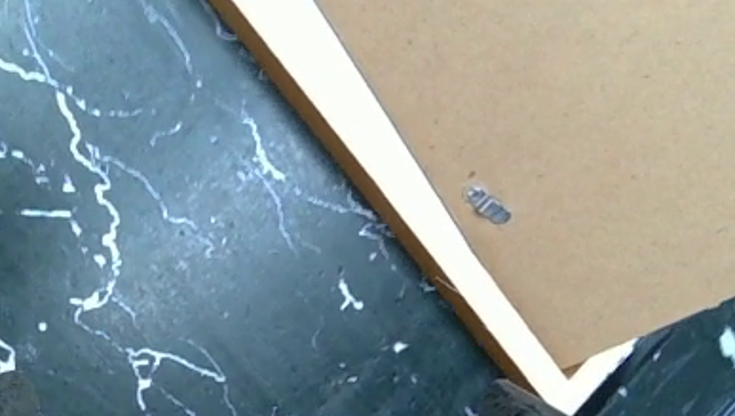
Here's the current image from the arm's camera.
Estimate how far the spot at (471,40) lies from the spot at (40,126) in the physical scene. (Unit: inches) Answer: 6.3 inches
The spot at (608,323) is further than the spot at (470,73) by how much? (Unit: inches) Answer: 2.0 inches
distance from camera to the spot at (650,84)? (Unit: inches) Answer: 12.7 inches
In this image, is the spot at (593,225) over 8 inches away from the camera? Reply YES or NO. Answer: YES
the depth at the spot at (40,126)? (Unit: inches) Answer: 10.9 inches
